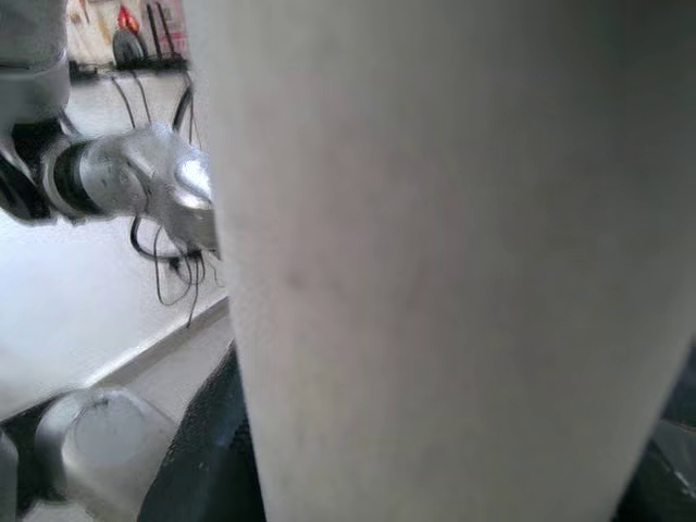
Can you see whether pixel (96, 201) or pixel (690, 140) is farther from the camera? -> Pixel (96, 201) is the farther one.
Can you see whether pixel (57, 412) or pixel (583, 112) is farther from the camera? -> Pixel (57, 412) is the farther one.
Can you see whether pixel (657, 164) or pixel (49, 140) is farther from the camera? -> Pixel (49, 140) is the farther one.
